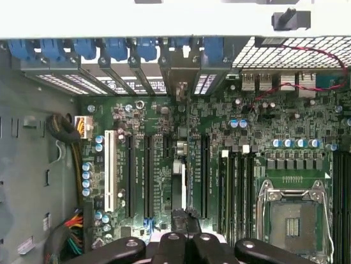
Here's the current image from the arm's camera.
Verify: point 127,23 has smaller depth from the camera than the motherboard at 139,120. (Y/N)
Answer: Y
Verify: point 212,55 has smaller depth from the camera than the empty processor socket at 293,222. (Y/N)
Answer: Y
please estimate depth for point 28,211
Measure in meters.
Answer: 0.191 meters
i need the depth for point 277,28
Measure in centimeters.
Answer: 12.7 centimeters
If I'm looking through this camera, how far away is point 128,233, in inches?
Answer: 10.7 inches
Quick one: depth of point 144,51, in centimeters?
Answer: 15.9 centimeters
